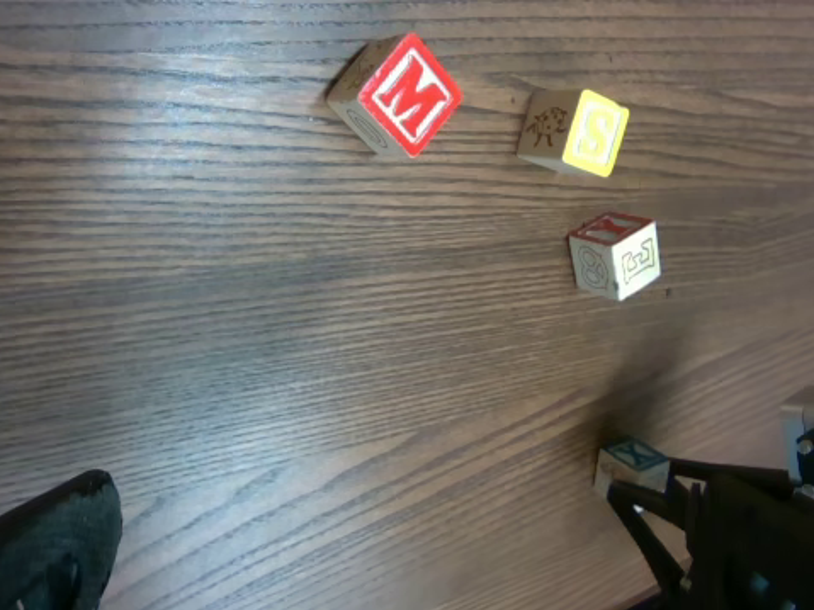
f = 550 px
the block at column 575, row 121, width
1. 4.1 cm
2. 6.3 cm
1. 4.1 cm
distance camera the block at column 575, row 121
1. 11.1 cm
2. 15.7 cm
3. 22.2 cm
3. 22.2 cm
